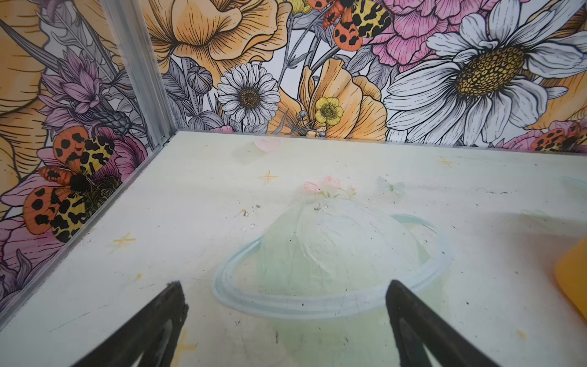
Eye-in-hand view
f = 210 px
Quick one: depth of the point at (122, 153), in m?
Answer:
It's about 0.368 m away.
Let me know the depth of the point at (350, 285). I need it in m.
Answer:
Around 0.210 m.
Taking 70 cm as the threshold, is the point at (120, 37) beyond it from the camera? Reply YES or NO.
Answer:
NO.
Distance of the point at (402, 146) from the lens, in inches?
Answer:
16.4 in.
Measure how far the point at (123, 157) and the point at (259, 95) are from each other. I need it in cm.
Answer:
They're about 27.3 cm apart.
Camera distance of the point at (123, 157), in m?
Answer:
The camera is 0.371 m from the point at (123, 157).
